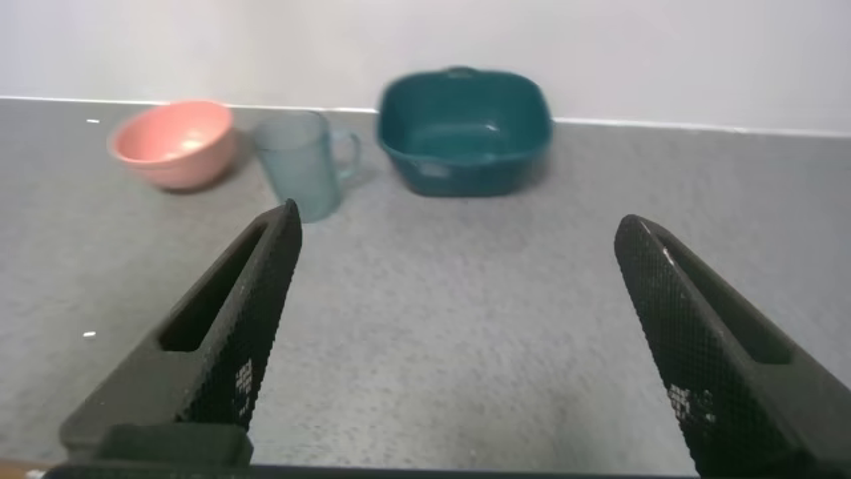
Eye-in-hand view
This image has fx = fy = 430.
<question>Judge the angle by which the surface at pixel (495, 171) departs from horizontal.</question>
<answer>70°</answer>
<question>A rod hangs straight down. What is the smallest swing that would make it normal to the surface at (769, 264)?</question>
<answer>0°</answer>
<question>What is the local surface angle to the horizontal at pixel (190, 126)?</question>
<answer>65°</answer>
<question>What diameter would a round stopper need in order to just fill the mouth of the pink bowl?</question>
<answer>13 cm</answer>
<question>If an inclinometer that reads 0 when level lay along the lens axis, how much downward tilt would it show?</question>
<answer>46°</answer>
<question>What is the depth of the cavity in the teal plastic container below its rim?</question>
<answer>8 cm</answer>
